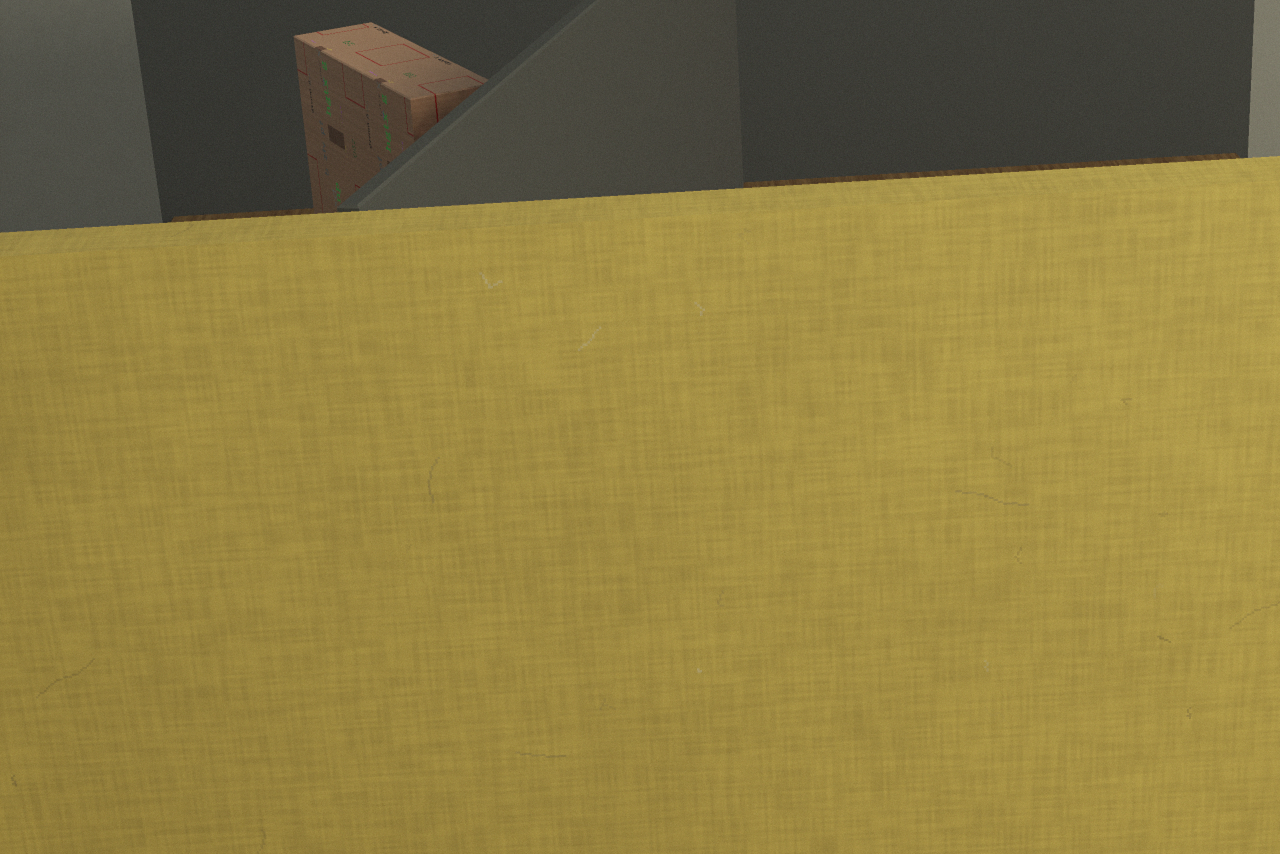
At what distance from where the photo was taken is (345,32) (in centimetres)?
162.6

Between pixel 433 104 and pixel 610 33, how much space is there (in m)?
0.390

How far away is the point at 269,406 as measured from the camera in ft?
2.061

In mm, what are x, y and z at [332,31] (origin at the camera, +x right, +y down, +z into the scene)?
(-210, -270, 1631)

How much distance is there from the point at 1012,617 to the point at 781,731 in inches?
2.84

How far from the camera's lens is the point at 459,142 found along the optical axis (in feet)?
2.974

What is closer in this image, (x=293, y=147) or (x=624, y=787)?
(x=624, y=787)

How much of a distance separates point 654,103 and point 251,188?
4.020 feet

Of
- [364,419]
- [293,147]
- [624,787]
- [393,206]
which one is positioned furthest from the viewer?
[293,147]

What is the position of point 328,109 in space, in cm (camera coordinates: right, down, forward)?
(-20.9, -21.3, 159.8)

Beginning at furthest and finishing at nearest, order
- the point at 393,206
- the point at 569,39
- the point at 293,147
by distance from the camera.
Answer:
the point at 293,147 → the point at 569,39 → the point at 393,206

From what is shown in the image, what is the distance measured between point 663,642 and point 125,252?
0.179m

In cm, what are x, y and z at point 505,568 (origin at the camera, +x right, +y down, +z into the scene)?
(-3.7, 3.8, 64.8)

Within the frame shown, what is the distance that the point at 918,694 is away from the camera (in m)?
0.665

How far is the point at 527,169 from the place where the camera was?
0.987 metres

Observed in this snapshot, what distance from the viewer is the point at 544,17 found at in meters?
2.271

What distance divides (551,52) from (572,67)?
31 mm

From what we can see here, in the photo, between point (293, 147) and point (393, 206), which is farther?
point (293, 147)

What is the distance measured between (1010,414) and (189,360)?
0.216 metres

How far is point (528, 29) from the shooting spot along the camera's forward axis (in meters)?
2.276

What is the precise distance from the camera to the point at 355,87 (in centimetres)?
154.1

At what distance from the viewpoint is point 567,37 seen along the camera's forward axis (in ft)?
3.383

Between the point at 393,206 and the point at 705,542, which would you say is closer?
the point at 705,542
